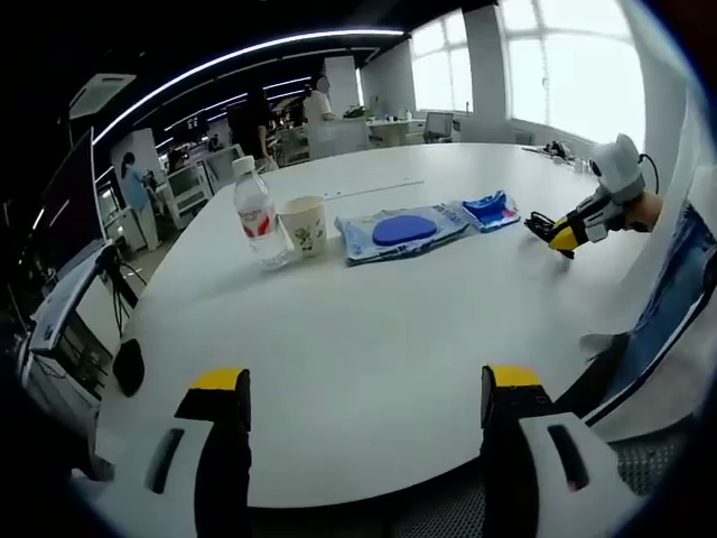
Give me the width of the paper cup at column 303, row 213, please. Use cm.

6.0 centimeters

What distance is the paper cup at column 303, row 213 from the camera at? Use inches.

12.7 inches

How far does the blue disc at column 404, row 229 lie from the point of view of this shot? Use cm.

38.1 centimeters

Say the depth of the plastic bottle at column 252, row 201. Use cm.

28.8 centimeters

